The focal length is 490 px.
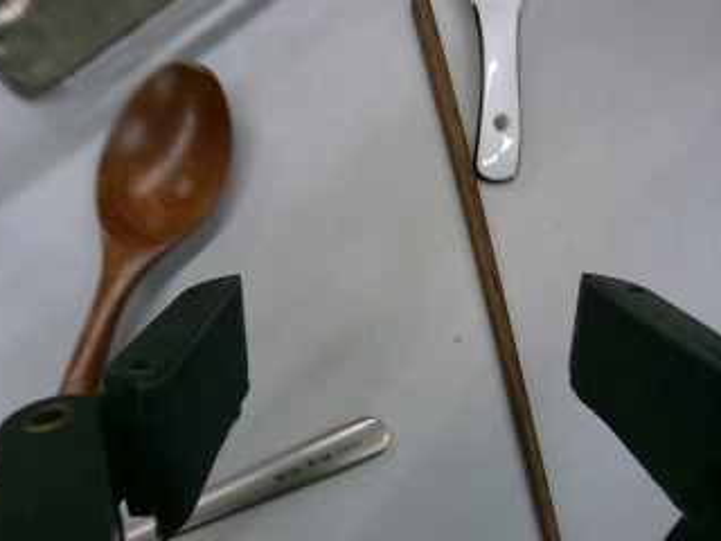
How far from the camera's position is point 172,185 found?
15.5cm

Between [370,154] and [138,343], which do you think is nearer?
[138,343]

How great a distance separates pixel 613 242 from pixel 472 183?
0.192 feet

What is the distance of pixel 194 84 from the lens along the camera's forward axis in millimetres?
161

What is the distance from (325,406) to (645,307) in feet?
0.349

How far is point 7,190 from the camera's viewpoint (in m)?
0.166

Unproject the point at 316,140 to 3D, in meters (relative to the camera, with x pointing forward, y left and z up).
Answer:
(0.179, 0.016, 0.048)

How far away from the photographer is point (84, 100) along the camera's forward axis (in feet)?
0.573

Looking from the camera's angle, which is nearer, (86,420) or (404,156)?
(86,420)

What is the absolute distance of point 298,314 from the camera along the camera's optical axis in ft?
0.546

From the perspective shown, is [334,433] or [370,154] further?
[370,154]

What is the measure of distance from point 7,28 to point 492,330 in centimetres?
17.8

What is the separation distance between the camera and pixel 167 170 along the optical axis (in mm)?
154

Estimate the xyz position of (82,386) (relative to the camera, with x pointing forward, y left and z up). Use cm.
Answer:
(14.3, 8.1, -3.4)

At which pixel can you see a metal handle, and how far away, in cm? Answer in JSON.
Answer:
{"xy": [289, 474], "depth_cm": 15.5}

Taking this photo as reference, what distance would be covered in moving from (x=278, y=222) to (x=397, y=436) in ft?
0.274

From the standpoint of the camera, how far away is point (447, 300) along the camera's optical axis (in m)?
0.172

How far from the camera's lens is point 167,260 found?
166 mm

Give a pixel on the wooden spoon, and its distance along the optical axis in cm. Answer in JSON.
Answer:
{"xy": [154, 170], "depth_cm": 15.3}

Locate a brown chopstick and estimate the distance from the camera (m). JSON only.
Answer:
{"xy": [481, 260], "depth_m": 0.175}
